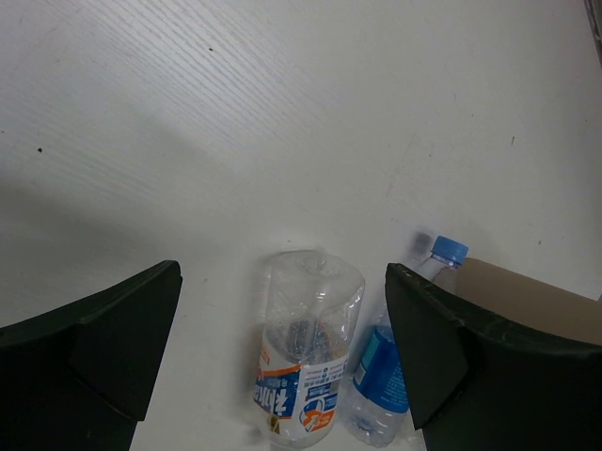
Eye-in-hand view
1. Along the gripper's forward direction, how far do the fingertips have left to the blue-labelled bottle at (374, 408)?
About 1.2 cm
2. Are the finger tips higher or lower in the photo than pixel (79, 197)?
Lower
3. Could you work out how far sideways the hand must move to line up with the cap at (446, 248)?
Right: 15.5 cm
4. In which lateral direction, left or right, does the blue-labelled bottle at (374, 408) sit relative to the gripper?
Right
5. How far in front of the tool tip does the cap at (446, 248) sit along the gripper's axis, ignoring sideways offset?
About 13.5 cm
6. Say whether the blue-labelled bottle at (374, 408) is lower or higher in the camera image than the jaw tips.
Lower
